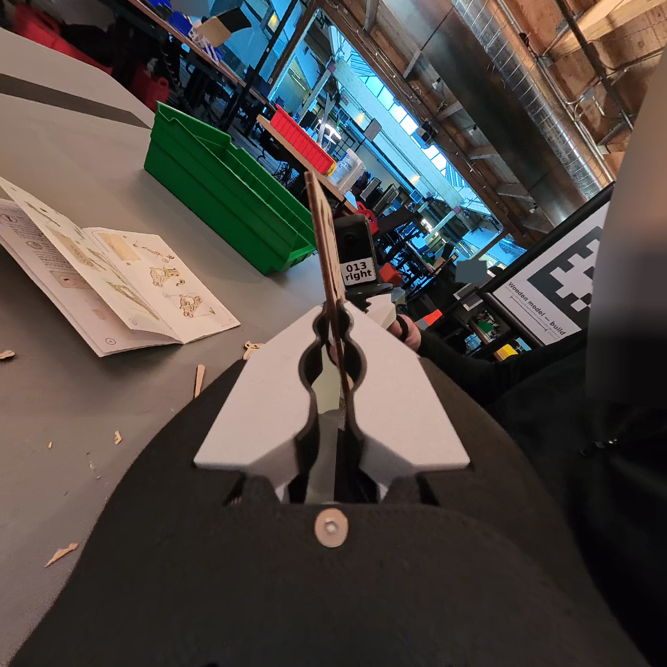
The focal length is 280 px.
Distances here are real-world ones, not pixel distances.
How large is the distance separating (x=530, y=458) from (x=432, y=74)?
6.712 meters

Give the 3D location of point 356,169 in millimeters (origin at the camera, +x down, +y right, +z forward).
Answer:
(-1040, 144, 1769)

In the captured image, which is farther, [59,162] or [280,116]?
[280,116]

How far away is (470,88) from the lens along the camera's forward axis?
3384 mm

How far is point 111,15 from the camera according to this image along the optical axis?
2.160 m

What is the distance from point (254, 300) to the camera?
42.6 centimetres

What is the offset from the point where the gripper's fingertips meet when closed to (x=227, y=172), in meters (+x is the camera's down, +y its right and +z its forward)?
(-0.235, -0.166, 0.284)

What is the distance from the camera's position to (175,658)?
37 millimetres

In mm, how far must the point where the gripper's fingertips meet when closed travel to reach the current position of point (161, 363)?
190

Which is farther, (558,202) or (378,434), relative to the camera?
(558,202)

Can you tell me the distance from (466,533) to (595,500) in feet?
0.822

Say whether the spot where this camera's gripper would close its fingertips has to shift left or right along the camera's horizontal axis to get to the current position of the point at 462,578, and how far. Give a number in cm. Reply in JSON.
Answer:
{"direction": "right", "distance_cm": 2.0}

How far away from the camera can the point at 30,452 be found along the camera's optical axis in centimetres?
16.0

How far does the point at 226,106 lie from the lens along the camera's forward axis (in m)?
4.005

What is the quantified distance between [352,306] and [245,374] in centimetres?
5.9

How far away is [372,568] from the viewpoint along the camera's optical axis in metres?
0.044

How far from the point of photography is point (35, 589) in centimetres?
13.1

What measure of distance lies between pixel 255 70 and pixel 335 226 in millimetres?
3737

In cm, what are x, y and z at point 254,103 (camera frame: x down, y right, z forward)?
(-342.2, -117.7, 416.8)

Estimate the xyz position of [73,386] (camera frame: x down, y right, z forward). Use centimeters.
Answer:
(3.7, -18.1, 19.5)

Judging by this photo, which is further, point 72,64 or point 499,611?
point 72,64

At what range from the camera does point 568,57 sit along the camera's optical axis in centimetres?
300.4

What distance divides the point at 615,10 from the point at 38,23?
4132 millimetres

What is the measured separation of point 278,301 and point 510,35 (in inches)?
160.99

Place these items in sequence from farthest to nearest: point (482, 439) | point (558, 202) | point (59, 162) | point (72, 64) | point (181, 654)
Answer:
1. point (558, 202)
2. point (72, 64)
3. point (59, 162)
4. point (482, 439)
5. point (181, 654)

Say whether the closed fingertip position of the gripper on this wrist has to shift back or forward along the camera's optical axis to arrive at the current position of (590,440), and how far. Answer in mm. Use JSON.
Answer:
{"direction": "forward", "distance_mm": 86}

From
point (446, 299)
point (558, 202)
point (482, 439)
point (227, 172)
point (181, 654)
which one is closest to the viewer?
point (181, 654)
